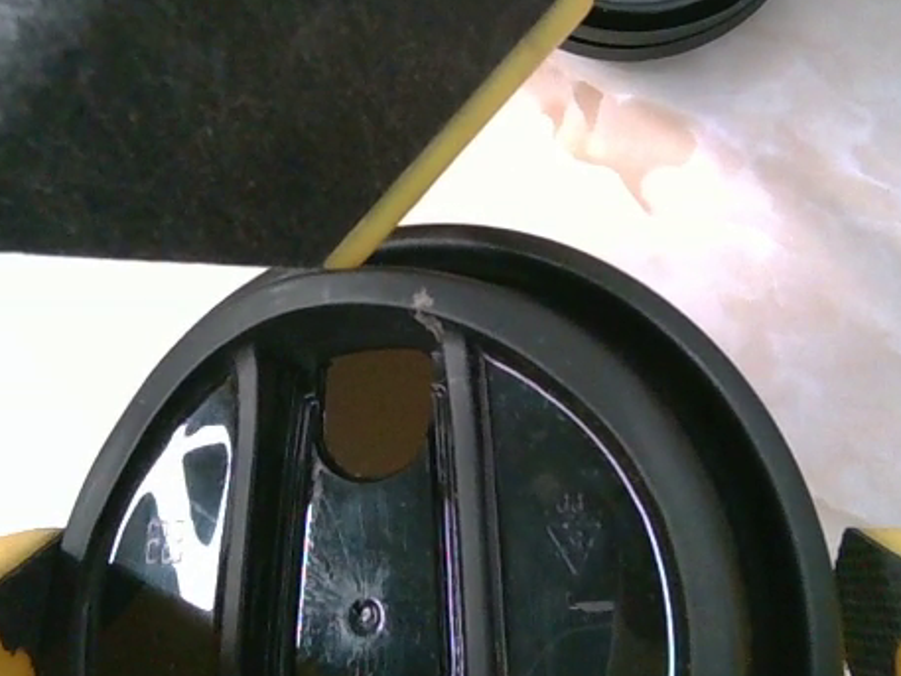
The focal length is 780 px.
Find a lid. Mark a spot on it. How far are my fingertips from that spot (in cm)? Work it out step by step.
Where the fingertips would meet: at (467, 569), depth ≈ 9.3 cm
Lid: at (403, 505), depth ≈ 8.8 cm
Forward = object depth - fingertip depth = 8.8 - 9.3 = -0.5 cm
Right of the fingertips ≈ -0.7 cm
Down from the fingertips ≈ -0.9 cm
Total distance = √(forward² + right² + down²) = √((-0.5)² + (-0.7)² + (-0.9)²) = 1.2 cm
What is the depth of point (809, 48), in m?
0.210
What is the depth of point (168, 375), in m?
0.093
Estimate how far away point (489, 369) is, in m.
0.087
